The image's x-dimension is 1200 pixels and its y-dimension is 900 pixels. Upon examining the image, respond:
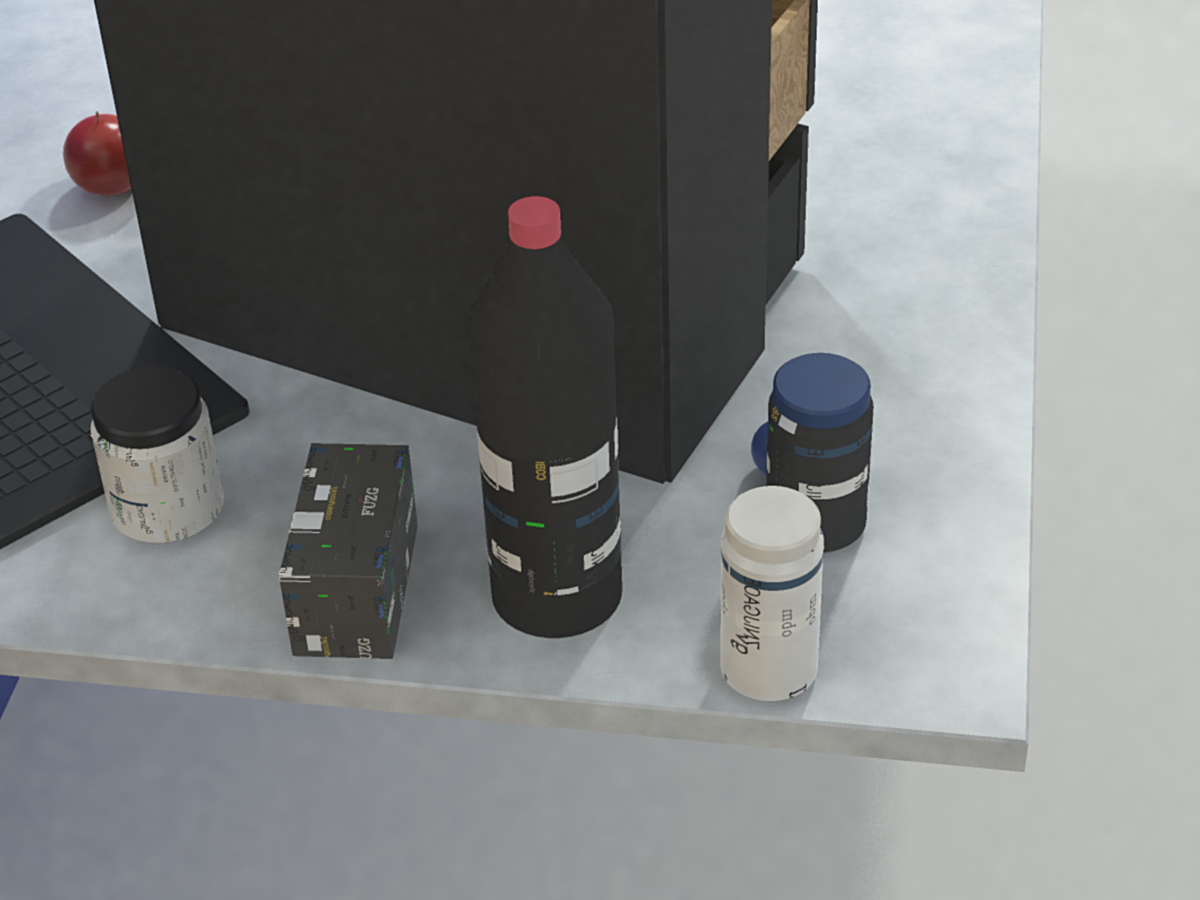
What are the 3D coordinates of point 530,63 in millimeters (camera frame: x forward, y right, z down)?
(1444, -43, -241)

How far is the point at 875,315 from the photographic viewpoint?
5.780 feet

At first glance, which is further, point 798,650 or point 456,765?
point 456,765

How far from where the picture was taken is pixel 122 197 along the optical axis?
1910 mm

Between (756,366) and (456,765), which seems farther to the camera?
(456,765)

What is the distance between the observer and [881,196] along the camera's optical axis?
187.8cm

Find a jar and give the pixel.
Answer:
(771,593)

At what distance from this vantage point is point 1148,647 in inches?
107.05

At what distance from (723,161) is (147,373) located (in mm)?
416

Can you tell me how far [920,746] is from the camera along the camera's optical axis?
1.454 metres

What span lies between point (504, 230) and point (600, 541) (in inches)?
8.86

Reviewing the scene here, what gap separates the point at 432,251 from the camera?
1588 millimetres

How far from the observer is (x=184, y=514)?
1578 millimetres

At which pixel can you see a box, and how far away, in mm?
[349,551], 1475 mm

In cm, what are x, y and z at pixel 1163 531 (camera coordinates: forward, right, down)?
(286.5, 69.8, 10.1)

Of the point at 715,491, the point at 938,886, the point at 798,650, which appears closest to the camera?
the point at 798,650

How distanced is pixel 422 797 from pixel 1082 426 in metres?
1.025

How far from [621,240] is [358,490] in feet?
0.780

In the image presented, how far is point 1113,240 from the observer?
10.889 feet
